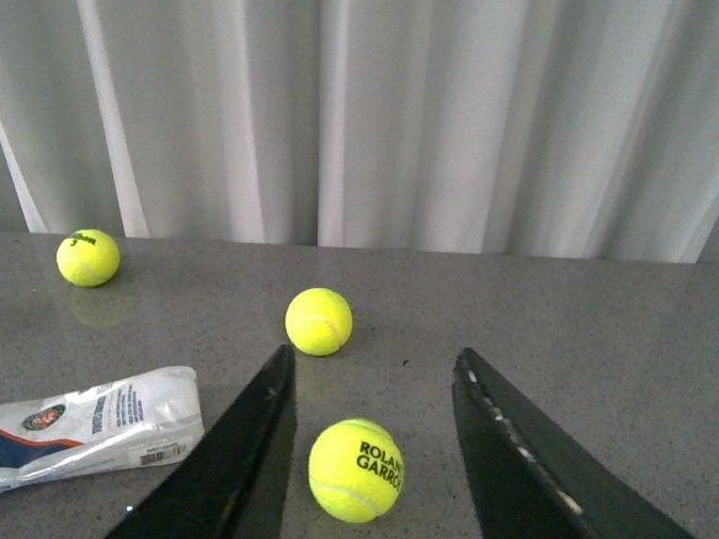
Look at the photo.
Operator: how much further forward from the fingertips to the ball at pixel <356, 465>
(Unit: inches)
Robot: Approximately 5.3 inches
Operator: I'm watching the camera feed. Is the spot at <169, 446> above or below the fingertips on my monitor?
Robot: Below
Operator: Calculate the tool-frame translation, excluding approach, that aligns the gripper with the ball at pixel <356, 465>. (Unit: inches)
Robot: Right: 0.5 inches; down: 8.6 inches
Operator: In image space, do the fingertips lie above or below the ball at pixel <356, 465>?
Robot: Above
